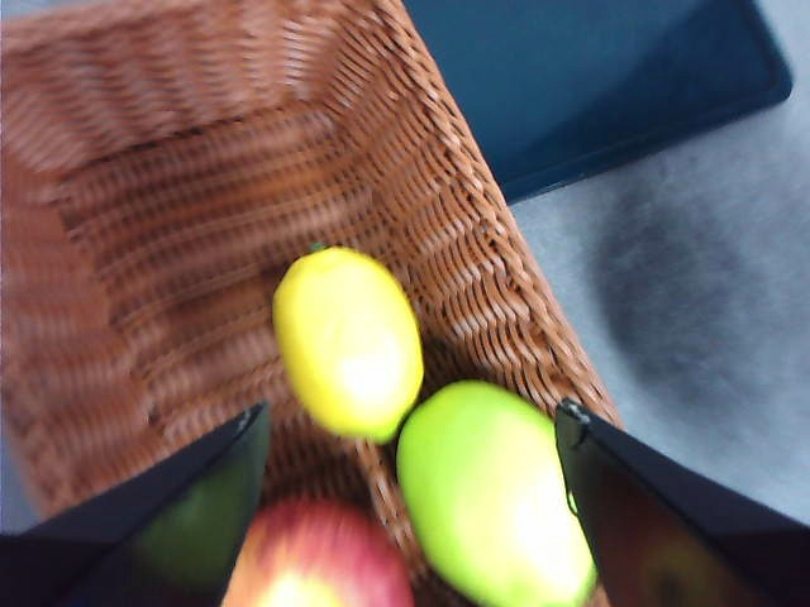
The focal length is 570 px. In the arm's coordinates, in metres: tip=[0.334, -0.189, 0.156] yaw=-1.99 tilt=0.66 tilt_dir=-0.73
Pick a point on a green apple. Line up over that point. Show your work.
Green apple: pixel (496, 527)
Spot straight below the gripper: (344, 441)
Gap right in the picture ≈ 0.010 m
Gap up in the picture ≈ -0.021 m
Picture right, in the arm's axes = (cos(yaw), sin(yaw)) = (cos(-1.99), sin(-1.99)) = (-0.407, -0.913)
Picture up, in the arm's axes = (-sin(yaw), cos(yaw)) = (0.913, -0.407)
Move = gap right * picture right + gap up * picture up = 0.010 * (-0.407, -0.913) + (-0.021) * (0.913, -0.407) = (-0.023, -0.001) m
New position = tip + move = (0.334, -0.189) + (-0.023, -0.001) = (0.311, -0.190) m
Distance to move = sqrt((-0.023)^2 + (-0.001)^2) = 0.023 m
Already lined up (within 0.02 m)? 0.023 >= 0.02, so no
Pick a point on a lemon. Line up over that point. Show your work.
Lemon: pixel (344, 319)
Spot straight below the gripper: (344, 441)
Gap right in the picture ≈ -0.008 m
Gap up in the picture ≈ 0.043 m
Picture right, in the arm's axes = (cos(yaw), sin(yaw)) = (cos(-1.99), sin(-1.99)) = (-0.407, -0.913)
Picture up, in the arm's axes = (-sin(yaw), cos(yaw)) = (0.913, -0.407)
Move = gap right * picture right + gap up * picture up = -0.008 * (-0.407, -0.913) + 0.043 * (0.913, -0.407) = (0.043, -0.010) m
New position = tip + move = (0.334, -0.189) + (0.043, -0.010) = (0.377, -0.199) m
Distance to move = sqrt(0.043^2 + (-0.010)^2) = 0.044 m
Already lined up (within 0.02 m)? 0.044 >= 0.02, so no
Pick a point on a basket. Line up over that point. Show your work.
Basket: pixel (193, 139)
Spot straight below the gripper: (344, 441)
Gap right in the picture ≈ -0.077 m
Gap up in the picture ≈ 0.140 m
Picture right, in the arm's axes = (cos(yaw), sin(yaw)) = (cos(-1.99), sin(-1.99)) = (-0.407, -0.913)
Picture up, in the arm's axes = (-sin(yaw), cos(yaw)) = (0.913, -0.407)
Move = gap right * picture right + gap up * picture up = -0.077 * (-0.407, -0.913) + 0.140 * (0.913, -0.407) = (0.159, 0.013) m
New position = tip + move = (0.334, -0.189) + (0.159, 0.013) = (0.493, -0.176) m
Distance to move = sqrt(0.159^2 + 0.013^2) = 0.160 m
Already lined up (within 0.02 m)? 0.160 >= 0.02, so no
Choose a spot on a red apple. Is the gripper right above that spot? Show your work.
Red apple: pixel (347, 568)
Spot straight below the gripper: (344, 441)
Gap right in the picture ≈ -0.006 m
Gap up in the picture ≈ -0.043 m
Picture right, in the arm's axes = (cos(yaw), sin(yaw)) = (cos(-1.99), sin(-1.99)) = (-0.407, -0.913)
Picture up, in the arm's axes = (-sin(yaw), cos(yaw)) = (0.913, -0.407)
Move = gap right * picture right + gap up * picture up = -0.006 * (-0.407, -0.913) + (-0.043) * (0.913, -0.407) = (-0.037, 0.023) m
New position = tip + move = (0.334, -0.189) + (-0.037, 0.023) = (0.297, -0.166) m
Distance to move = sqrt((-0.037)^2 + 0.023^2) = 0.044 m
Lined up (within 0.02 m)? 0.044 >= 0.02, so no
